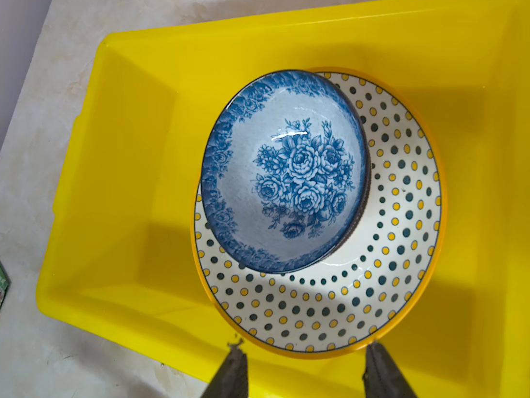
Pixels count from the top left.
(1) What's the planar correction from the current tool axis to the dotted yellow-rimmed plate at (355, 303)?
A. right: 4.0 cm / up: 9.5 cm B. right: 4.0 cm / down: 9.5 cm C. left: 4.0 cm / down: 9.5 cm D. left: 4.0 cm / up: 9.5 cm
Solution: B
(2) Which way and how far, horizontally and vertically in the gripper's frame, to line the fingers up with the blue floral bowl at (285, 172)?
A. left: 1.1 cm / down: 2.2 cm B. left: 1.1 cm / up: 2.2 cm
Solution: A
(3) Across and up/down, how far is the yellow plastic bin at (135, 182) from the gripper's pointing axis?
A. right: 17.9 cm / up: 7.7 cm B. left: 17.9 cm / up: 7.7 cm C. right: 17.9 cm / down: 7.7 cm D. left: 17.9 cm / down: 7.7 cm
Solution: D
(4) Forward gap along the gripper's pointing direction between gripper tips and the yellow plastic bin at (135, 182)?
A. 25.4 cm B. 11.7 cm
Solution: A
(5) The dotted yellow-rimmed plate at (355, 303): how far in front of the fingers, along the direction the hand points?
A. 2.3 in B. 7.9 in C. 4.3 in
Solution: C
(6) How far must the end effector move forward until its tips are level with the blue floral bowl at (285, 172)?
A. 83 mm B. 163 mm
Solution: B
